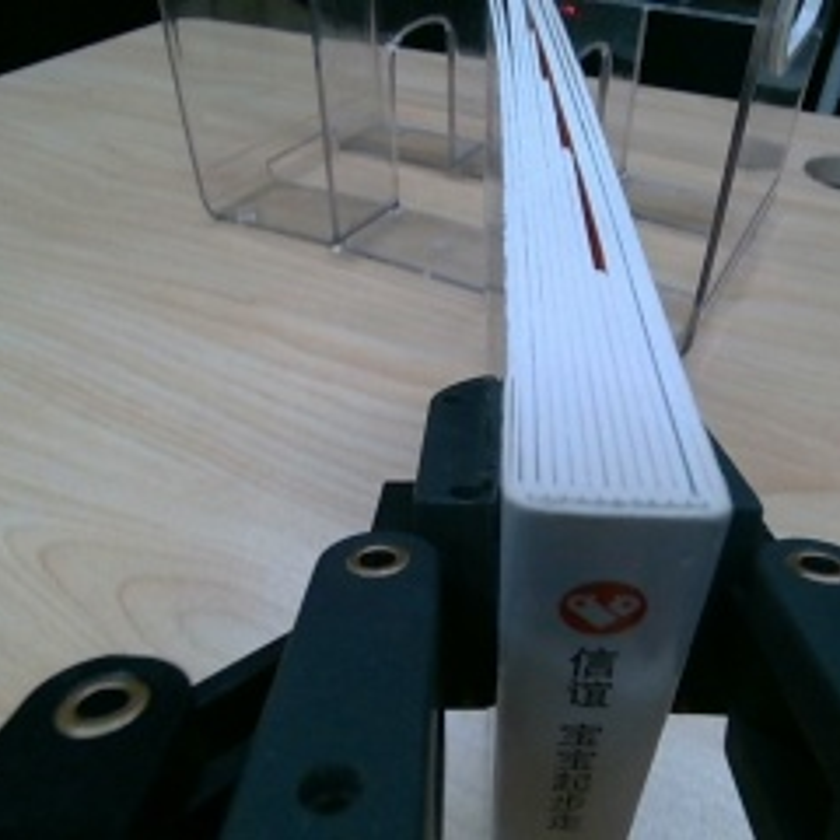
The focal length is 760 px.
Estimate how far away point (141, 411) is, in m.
0.263
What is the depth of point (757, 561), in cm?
7.4
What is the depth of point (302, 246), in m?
0.348
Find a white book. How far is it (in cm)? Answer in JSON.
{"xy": [614, 481], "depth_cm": 6.5}
